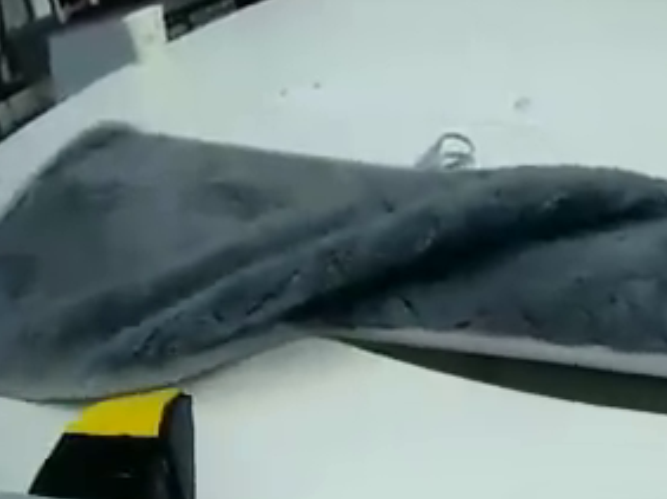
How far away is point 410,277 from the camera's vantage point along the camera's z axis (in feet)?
0.660

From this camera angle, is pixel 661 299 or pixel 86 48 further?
pixel 86 48

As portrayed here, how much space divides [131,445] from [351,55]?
52.7cm

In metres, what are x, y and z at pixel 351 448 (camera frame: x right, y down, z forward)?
(0.004, 0.074, 0.176)

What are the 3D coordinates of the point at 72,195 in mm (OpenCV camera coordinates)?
(-220, -36, 375)

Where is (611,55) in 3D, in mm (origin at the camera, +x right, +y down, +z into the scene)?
(266, -187, 405)

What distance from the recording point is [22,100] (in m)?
3.746

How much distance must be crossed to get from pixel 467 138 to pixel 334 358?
0.195m

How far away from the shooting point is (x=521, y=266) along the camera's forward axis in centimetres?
18.9

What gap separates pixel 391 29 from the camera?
599 millimetres

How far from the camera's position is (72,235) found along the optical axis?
0.335 meters

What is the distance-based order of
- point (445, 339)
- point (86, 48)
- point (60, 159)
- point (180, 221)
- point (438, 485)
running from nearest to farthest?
point (438, 485), point (445, 339), point (180, 221), point (60, 159), point (86, 48)

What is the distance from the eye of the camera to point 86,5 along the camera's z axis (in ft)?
7.989

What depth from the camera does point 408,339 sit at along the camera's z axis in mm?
197

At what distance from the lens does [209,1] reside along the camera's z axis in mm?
2189

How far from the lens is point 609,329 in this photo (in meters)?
0.156

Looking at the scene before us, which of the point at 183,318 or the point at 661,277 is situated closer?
the point at 661,277

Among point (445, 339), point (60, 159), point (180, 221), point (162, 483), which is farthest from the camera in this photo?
point (60, 159)

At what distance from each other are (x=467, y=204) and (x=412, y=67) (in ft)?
1.046

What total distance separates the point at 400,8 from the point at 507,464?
695mm

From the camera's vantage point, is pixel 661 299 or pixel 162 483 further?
pixel 661 299

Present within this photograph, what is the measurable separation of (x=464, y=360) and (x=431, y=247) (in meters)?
0.048

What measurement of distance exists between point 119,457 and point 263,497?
10.0 cm
